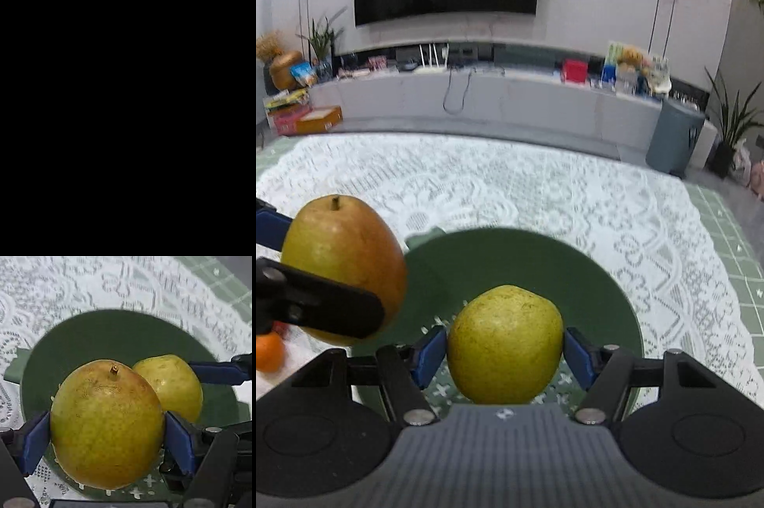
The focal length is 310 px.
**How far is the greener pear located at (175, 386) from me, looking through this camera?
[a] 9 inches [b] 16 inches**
a

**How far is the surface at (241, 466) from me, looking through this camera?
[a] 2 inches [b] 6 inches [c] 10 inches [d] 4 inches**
d

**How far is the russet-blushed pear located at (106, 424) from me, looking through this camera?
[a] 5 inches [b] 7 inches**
a

